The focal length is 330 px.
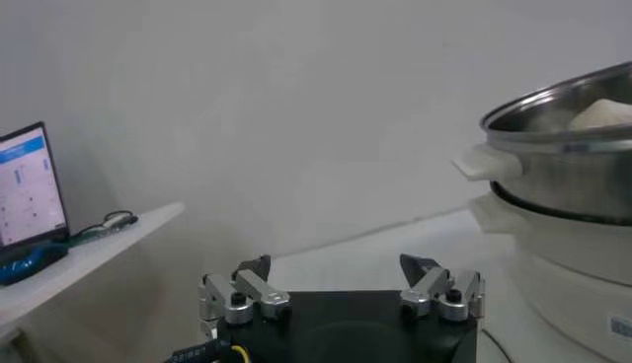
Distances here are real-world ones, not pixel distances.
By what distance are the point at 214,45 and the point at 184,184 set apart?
1.008 feet

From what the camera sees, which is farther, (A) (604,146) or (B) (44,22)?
(B) (44,22)

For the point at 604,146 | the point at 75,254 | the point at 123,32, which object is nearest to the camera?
the point at 604,146

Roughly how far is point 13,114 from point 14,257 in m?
0.449

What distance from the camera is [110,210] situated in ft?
2.529

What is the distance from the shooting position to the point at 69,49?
26.57 inches

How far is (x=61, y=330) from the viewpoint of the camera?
89.5 cm

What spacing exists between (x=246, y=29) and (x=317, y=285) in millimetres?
504

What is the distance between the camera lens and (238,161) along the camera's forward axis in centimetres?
70.3

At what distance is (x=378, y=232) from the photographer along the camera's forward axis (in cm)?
70.7

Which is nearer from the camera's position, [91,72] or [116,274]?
[91,72]

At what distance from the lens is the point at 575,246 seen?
26.7 centimetres

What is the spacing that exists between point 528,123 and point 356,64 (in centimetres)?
32.6

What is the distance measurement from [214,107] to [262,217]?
10.21 inches

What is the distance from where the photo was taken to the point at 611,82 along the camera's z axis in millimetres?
398

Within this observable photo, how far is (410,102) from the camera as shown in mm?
633

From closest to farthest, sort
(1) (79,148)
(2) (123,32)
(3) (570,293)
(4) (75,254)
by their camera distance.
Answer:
(3) (570,293), (4) (75,254), (2) (123,32), (1) (79,148)

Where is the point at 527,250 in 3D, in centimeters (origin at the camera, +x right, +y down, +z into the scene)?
(21.3, 6.7, 32.9)

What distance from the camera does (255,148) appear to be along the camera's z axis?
2.269 ft

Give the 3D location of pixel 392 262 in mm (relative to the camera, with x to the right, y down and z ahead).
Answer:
(129, 137, 569)

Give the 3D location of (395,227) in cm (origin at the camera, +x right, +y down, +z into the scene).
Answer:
(16.5, 9.2, 70.0)

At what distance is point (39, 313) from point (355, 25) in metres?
1.101

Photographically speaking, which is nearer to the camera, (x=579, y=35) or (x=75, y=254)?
(x=75, y=254)
